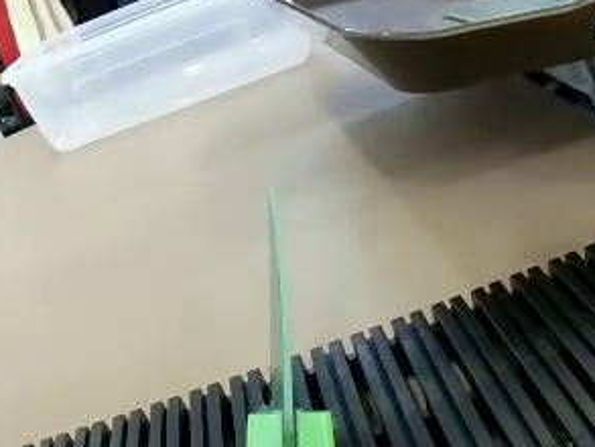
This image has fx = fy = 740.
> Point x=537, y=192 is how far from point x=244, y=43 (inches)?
16.8
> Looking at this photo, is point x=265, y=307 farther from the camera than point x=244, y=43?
No
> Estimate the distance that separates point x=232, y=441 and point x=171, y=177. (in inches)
13.7
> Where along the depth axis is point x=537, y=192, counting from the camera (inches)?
14.1
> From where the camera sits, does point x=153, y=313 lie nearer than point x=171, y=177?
Yes
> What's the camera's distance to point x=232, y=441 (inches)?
9.5
